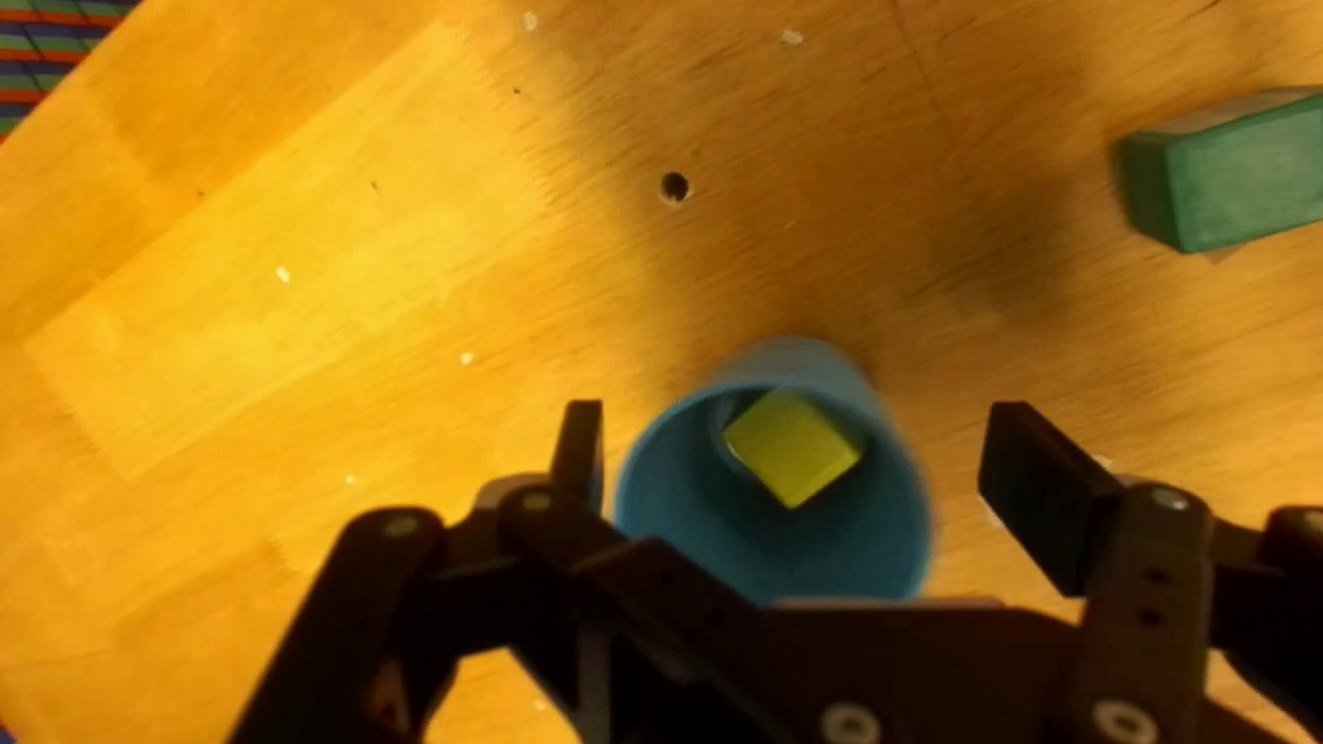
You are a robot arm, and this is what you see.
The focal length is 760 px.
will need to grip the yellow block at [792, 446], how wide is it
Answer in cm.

From the image, the width of the yellow block at [792, 446] is estimated at 3.6 cm.

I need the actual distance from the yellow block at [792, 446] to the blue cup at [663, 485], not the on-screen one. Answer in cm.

The straight-line distance between the yellow block at [792, 446] and the blue cup at [663, 485] is 4.4 cm.

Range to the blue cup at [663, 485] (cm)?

The camera is separated from the blue cup at [663, 485] by 24.9 cm.

